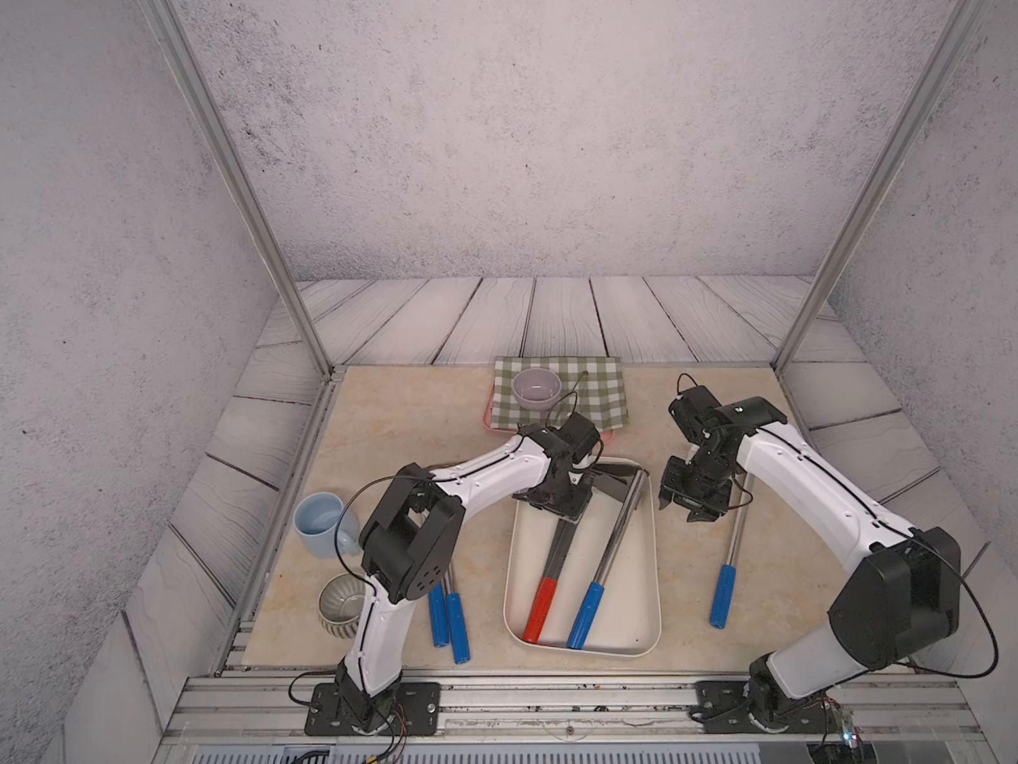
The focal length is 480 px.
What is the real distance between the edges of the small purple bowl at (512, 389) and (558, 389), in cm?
11.0
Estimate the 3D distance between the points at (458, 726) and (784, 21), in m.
1.190
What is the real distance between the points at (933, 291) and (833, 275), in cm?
25.1
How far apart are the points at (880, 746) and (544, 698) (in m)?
0.505
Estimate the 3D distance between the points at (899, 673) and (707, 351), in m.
0.750
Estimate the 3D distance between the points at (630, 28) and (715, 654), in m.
1.010
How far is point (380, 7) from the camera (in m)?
0.720
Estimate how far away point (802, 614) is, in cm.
84.3
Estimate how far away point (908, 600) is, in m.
0.433
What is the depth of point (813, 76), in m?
0.791
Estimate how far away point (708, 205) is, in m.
0.956
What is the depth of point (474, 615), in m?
0.848
